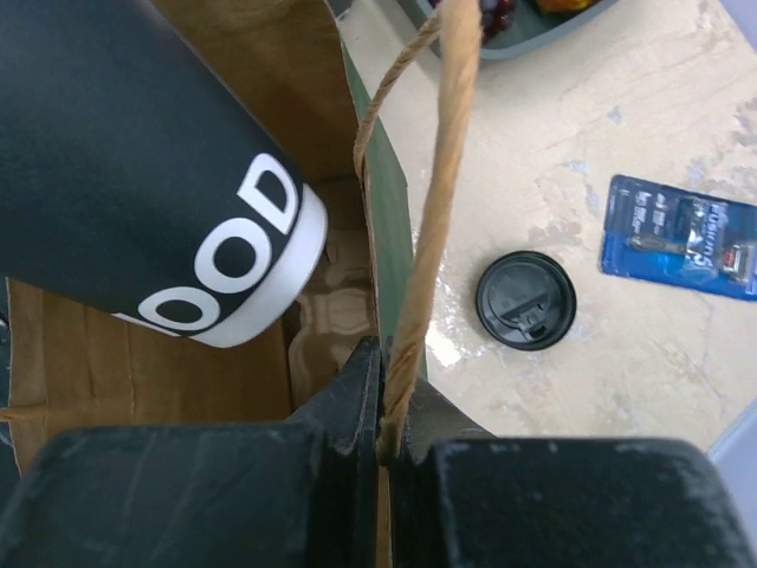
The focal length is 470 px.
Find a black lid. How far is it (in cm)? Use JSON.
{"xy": [524, 295], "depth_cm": 44.3}
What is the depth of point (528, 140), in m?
0.46
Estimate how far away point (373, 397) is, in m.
0.10
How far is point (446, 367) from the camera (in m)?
0.45
